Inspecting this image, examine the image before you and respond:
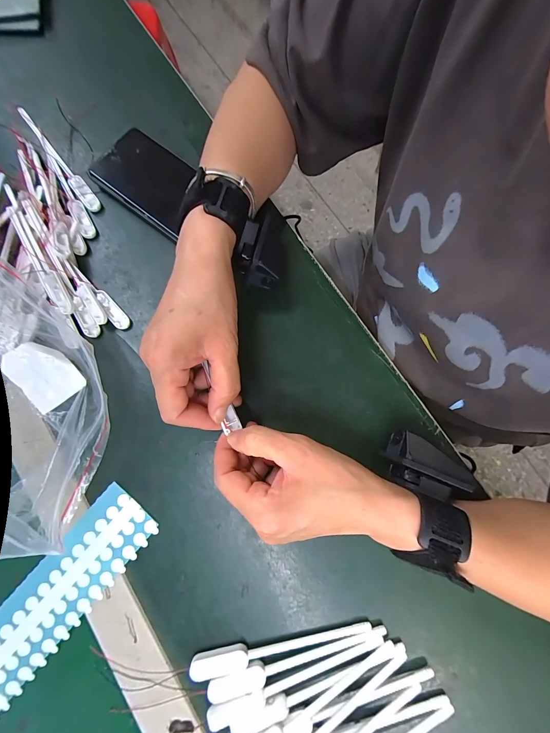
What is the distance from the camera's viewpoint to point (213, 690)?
0.223 m

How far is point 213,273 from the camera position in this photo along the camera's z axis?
0.664ft

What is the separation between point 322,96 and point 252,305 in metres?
0.179

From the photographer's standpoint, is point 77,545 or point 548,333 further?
point 77,545

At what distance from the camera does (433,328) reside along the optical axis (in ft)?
0.891

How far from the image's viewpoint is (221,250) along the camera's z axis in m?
0.209

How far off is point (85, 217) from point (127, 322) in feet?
0.409

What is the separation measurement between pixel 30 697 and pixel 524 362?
0.462 meters

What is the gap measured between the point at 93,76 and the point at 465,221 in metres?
0.437

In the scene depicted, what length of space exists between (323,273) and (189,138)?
213 millimetres

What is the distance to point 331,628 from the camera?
0.241m

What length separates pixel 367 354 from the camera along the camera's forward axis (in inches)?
11.20

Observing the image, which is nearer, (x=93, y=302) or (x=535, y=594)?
(x=535, y=594)

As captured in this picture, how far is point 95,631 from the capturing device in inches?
9.29

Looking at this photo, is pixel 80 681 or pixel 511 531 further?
pixel 80 681

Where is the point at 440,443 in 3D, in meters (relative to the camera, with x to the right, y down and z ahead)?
(0.152, 0.071, 0.270)

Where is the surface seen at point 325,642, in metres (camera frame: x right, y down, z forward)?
(0.040, 0.224, 0.237)

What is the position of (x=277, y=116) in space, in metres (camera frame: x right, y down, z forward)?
(0.002, -0.220, 0.258)

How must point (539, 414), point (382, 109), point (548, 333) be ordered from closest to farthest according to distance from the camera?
1. point (548, 333)
2. point (539, 414)
3. point (382, 109)

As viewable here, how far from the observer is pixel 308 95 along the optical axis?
0.792 feet

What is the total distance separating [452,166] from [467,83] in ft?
0.144

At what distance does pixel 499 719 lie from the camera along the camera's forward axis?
23.4 centimetres

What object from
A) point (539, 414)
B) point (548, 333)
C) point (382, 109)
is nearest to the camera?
point (548, 333)
